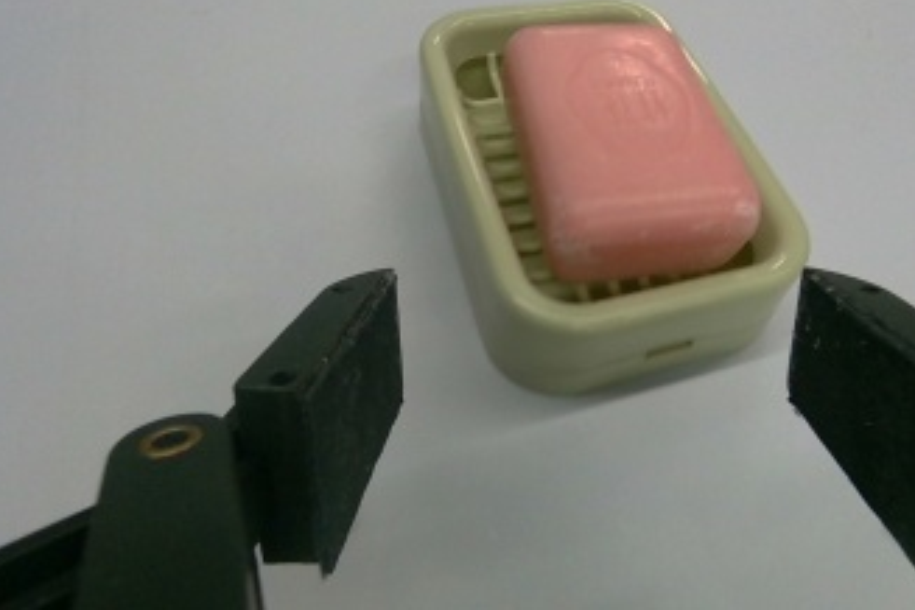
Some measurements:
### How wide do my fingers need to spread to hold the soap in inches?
2.0 inches

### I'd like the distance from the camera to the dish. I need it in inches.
5.5 inches

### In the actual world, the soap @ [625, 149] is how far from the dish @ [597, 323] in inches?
1.7 inches

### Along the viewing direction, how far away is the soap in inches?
5.7 inches

